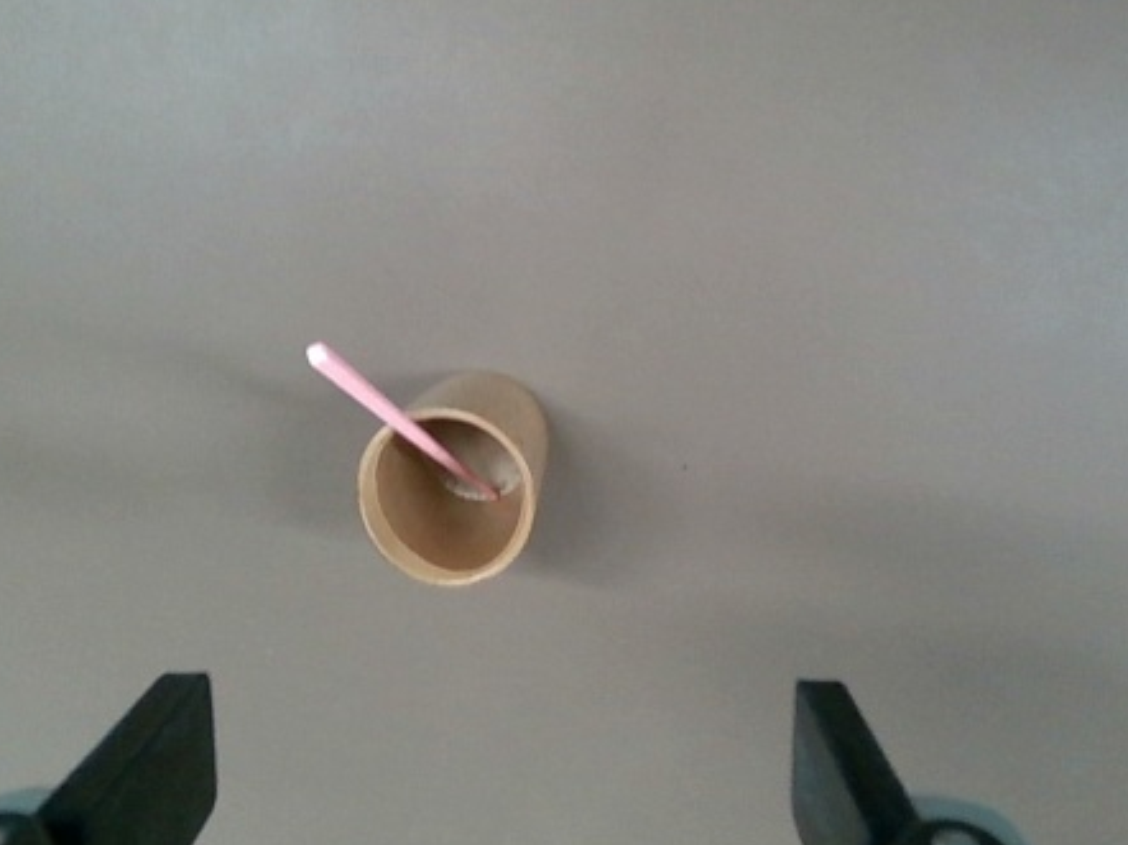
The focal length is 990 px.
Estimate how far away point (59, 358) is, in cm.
57.3
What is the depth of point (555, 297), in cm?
56.0
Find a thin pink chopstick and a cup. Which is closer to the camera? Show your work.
Thin pink chopstick: at (358, 389), depth ≈ 40.0 cm
Cup: at (450, 537), depth ≈ 52.5 cm
Comparison: 40.0 < 52.5
Closer: thin pink chopstick
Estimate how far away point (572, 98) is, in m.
0.543
